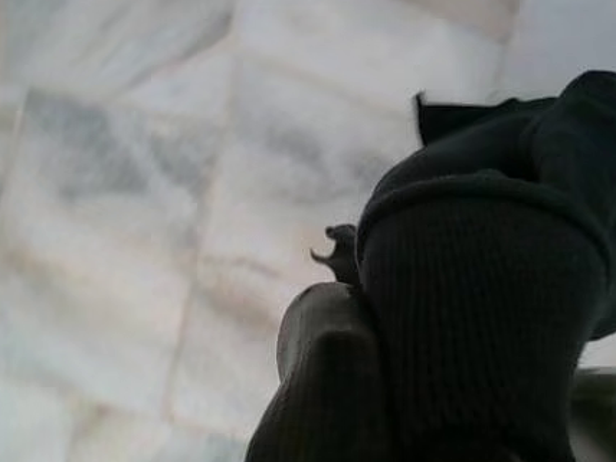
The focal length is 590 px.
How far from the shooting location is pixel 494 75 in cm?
61.7

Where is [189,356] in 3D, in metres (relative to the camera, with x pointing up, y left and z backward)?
(-0.154, 0.145, -0.716)

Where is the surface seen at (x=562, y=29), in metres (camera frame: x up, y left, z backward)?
(0.207, -0.261, -0.602)

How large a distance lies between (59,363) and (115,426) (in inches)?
4.61

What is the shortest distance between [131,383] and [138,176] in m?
0.263

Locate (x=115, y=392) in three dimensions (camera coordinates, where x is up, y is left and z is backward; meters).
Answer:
(-0.209, 0.248, -0.755)

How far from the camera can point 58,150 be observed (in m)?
0.801

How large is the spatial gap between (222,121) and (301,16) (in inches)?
5.91

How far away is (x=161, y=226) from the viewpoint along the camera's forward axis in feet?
2.397

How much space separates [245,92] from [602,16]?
391 mm

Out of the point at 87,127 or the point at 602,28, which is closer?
the point at 602,28

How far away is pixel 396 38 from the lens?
2.129 feet

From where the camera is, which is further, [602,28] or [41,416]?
[41,416]

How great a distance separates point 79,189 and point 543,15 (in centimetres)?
59.3

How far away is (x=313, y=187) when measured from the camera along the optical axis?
2.196 feet

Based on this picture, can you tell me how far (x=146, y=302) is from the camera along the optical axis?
2.420 ft

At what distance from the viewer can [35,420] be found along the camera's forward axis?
2.625 feet

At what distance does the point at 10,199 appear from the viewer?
0.827m

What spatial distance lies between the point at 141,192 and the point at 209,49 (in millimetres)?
191

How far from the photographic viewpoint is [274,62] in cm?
69.1
